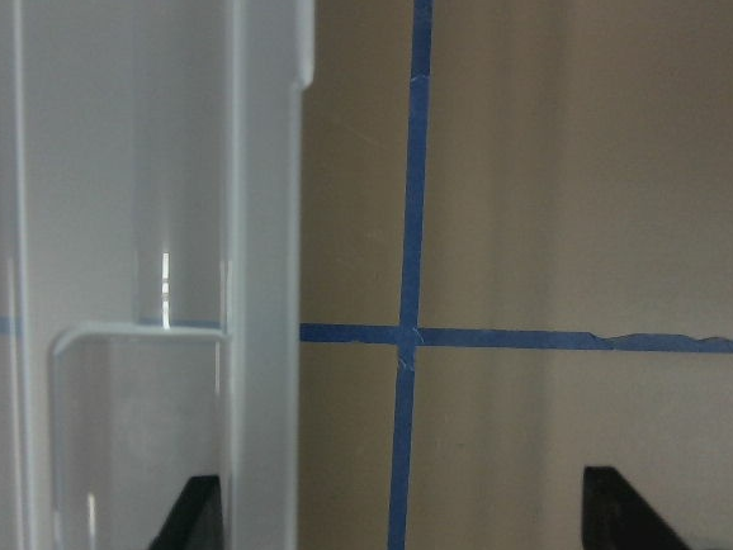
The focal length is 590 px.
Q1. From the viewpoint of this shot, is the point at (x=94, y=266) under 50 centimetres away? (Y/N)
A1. Y

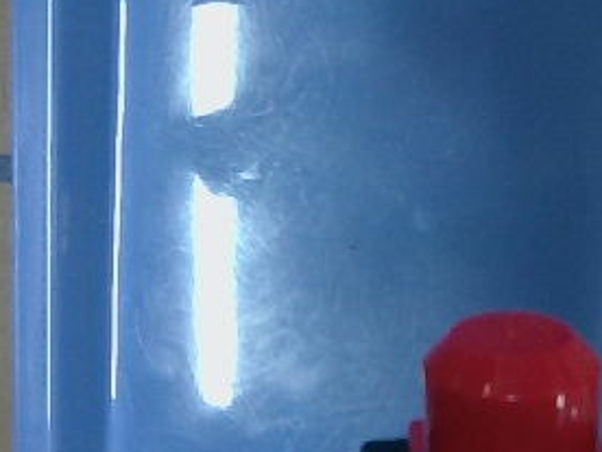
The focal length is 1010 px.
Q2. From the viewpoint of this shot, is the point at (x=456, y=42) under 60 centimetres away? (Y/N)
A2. Y

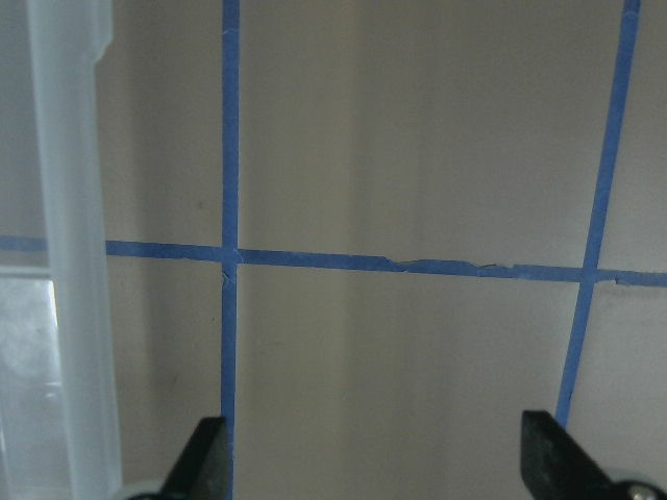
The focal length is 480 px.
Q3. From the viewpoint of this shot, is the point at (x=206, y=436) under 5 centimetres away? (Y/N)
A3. N

